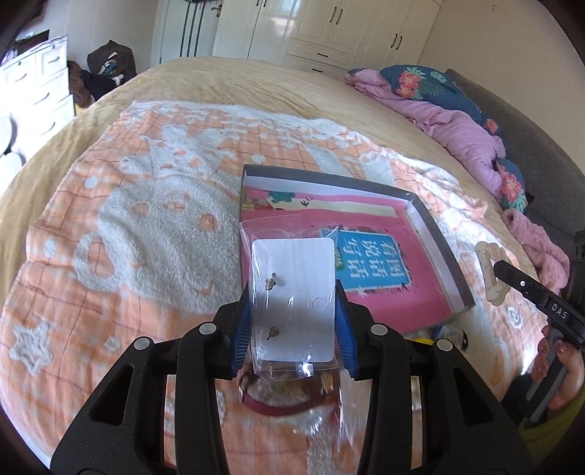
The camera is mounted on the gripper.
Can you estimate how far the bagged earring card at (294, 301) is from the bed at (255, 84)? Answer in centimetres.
Measured point to point, the bed at (255, 84) and the bagged earring card at (294, 301) are 85 centimetres apart.

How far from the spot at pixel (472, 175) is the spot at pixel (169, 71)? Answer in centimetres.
Taking depth into account, the spot at pixel (169, 71) and the spot at pixel (472, 175) are 151 centimetres apart.

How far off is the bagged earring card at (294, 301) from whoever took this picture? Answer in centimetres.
The depth of the bagged earring card at (294, 301) is 10 centimetres.

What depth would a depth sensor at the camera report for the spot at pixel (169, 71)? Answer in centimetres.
The image puts the spot at pixel (169, 71) at a depth of 69 centimetres.

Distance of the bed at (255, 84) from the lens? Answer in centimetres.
The camera is separated from the bed at (255, 84) by 70 centimetres.

